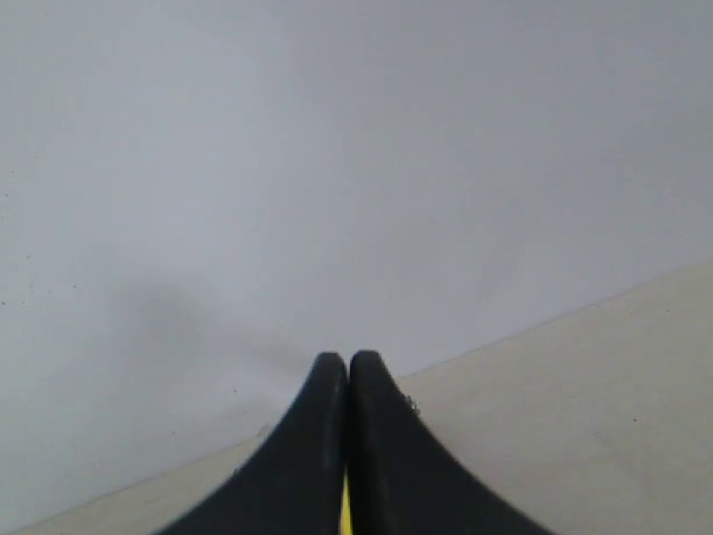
Q1. depth from camera for the surface at (687,390)
Report lengths in metres. Number only.
A1. 0.496

Q2. depth from camera for the surface at (567,370)
Report lengths in metres. Number only.
A2. 0.592

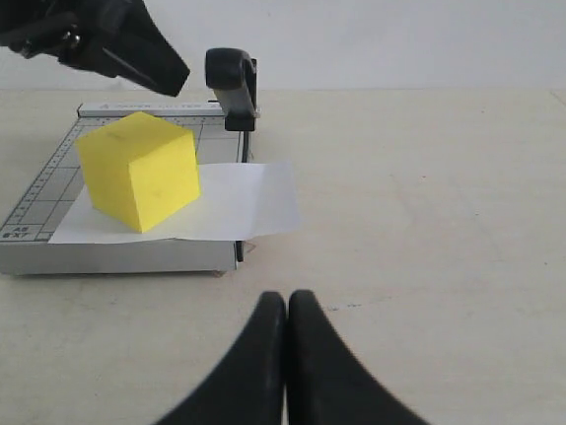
Q3. depth from camera for the surface at (527,270)
Report lengths in metres. Number only.
A3. 0.389

Q4. depth from camera for the surface at (136,236)
Report lengths in metres. Number only.
A4. 0.364

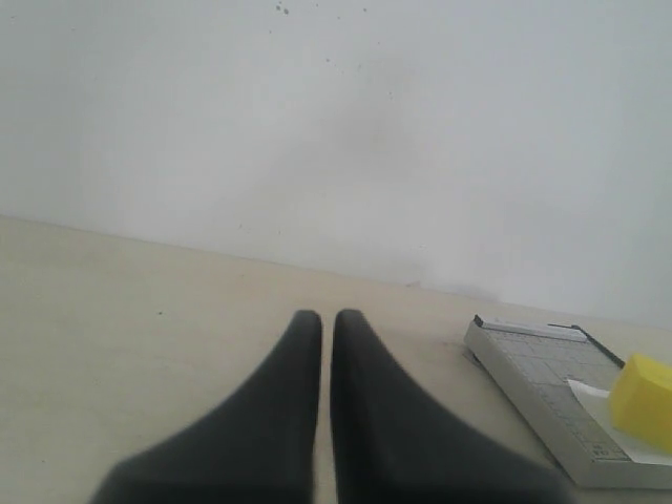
Q5. depth from camera for the surface at (253,444)
Report lengths in metres. Number only.
A5. 0.062

Q6. depth from camera for the surface at (384,63)
Report lengths in metres. Number only.
A6. 0.632

